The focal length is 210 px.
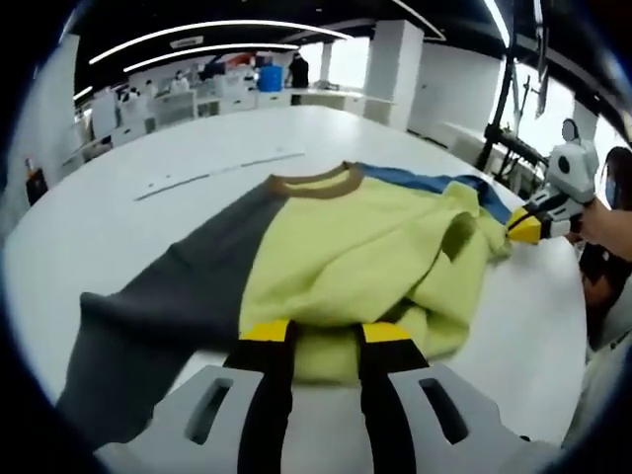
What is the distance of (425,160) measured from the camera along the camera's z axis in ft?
1.34

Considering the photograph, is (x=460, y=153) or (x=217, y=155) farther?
(x=460, y=153)

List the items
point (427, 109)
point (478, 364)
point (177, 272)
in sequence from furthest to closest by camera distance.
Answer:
1. point (427, 109)
2. point (177, 272)
3. point (478, 364)

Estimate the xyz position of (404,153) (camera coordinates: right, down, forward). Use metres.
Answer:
(0.177, -0.176, 0.419)

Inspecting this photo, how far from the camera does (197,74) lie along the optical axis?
3.60 m

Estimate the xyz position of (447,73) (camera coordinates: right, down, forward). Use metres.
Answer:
(2.637, -3.406, 2.914)

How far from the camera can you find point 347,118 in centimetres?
65.2

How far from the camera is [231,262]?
15.0 cm

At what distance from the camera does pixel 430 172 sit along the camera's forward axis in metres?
0.35

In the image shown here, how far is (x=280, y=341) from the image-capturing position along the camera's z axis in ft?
0.27

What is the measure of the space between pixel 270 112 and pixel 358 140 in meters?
0.44

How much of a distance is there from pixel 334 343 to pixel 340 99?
119.64 inches

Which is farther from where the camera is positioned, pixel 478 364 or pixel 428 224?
pixel 428 224

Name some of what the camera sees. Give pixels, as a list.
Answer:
- round white table [118,212]

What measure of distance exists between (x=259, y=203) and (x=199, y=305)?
0.12m

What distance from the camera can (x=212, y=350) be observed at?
101 mm

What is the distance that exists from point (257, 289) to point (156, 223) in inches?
6.13

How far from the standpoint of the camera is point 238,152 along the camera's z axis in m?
0.33
